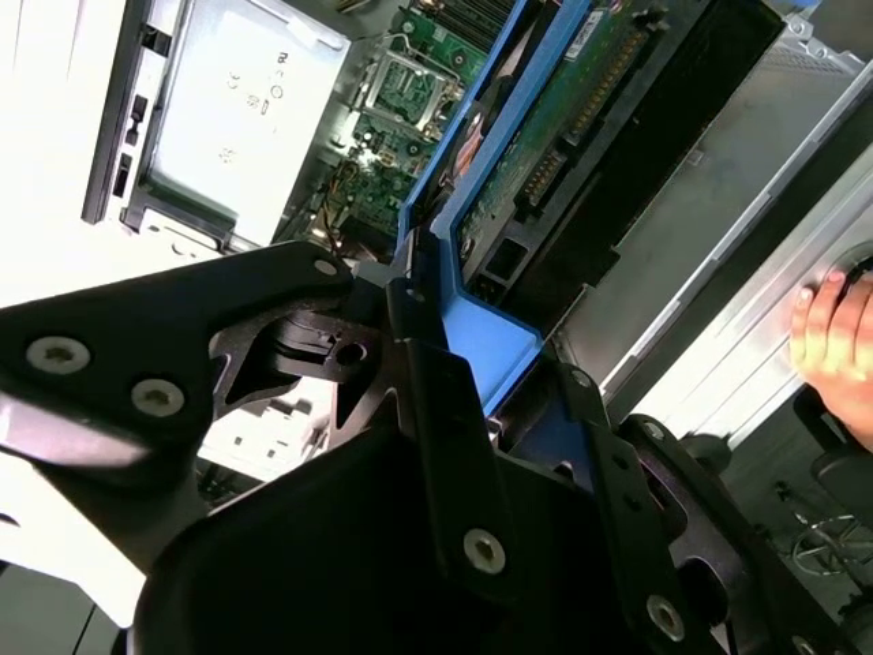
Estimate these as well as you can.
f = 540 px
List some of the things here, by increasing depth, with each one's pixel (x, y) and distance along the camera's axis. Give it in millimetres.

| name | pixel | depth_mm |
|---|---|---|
| gray metal panel | [251, 82] | 281 |
| gray metal panel | [797, 48] | 296 |
| gray metal panel | [714, 195] | 361 |
| green circuit board | [424, 36] | 393 |
| green circuit board | [404, 93] | 410 |
| green circuit board | [409, 154] | 433 |
| green circuit board | [377, 195] | 451 |
| gray metal panel | [738, 371] | 547 |

